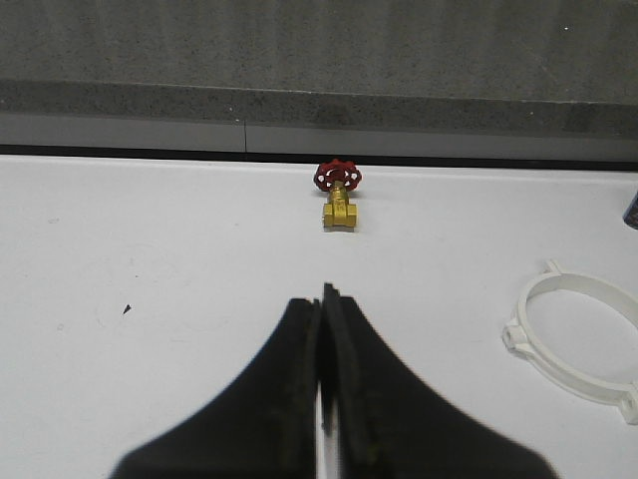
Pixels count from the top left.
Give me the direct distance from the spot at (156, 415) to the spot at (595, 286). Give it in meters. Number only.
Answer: 0.393
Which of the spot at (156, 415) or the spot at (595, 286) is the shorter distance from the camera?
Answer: spot at (156, 415)
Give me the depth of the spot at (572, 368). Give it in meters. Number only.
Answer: 0.375
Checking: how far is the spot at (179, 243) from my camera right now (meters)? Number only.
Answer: 0.483
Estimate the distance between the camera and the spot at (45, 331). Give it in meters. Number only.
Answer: 0.397
